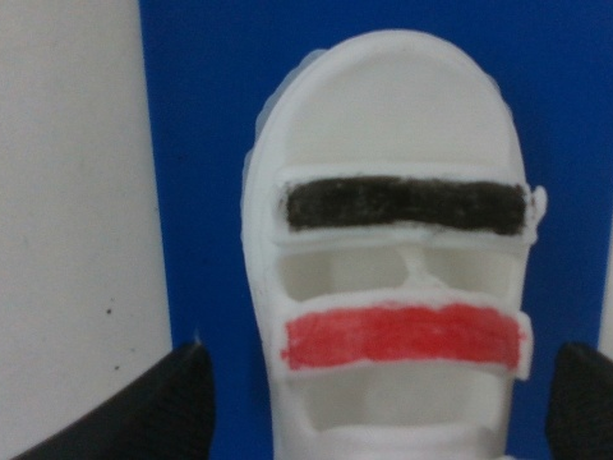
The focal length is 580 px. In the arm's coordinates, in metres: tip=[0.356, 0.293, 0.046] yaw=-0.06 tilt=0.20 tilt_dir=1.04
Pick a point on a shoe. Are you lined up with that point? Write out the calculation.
Shoe: pixel (391, 276)
Spot straight below the gripper: (386, 382)
Error right in the picture ≈ -0.001 m
Error up in the picture ≈ 0.025 m
Picture right, in the arm's axes = (cos(yaw), sin(yaw)) = (cos(-0.06), sin(-0.06)) = (0.998, -0.060)
Picture up, in the arm's axes = (-sin(yaw), cos(yaw)) = (0.060, 0.998)
Move = error right × picture right + error up × picture up = -0.001 × (0.998, -0.060) + 0.025 × (0.060, 0.998) = (0.001, 0.025) m
Target = tip + move = (0.356, 0.293) + (0.001, 0.025) = (0.357, 0.318) m
Length of the move = √(0.001² + 0.025²) = 0.025 m
Lined up (within 0.02 m)? 0.025 ≥ 0.02, so no
